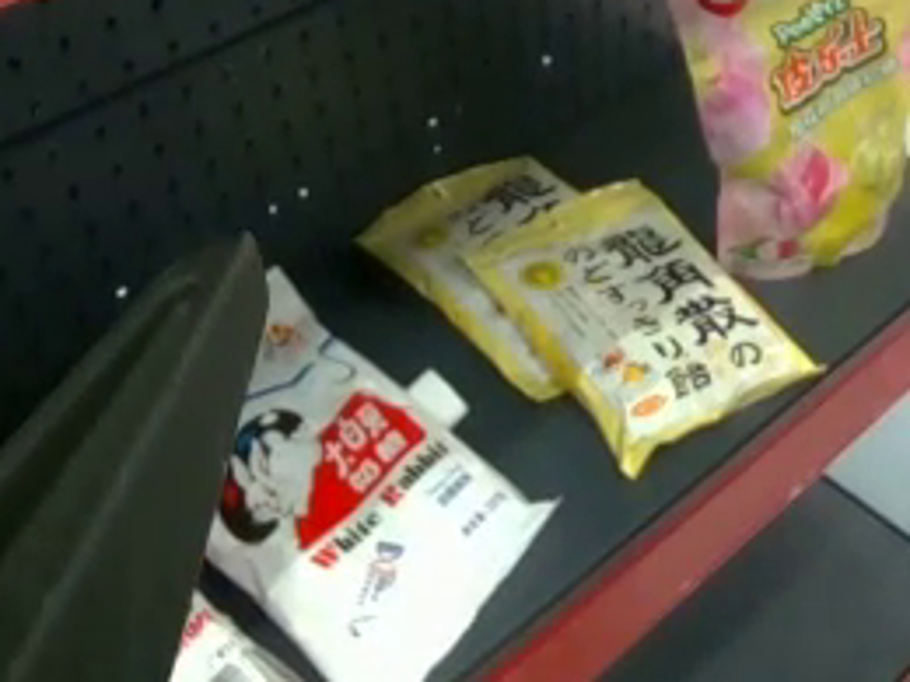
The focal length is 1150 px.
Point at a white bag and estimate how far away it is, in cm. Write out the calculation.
Pixel: (376, 526)
Opposite edges: (250, 592), (412, 403)
Span in the image = √((412 - 250)² + (592 - 403)²) = 249 px
Real span ≈ 11.6 cm
Depth = focal length × real span / span in the image = 1150 × 11.6 / 249 = 53.6 cm
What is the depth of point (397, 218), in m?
0.723
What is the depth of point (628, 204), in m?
0.710
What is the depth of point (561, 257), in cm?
67.0
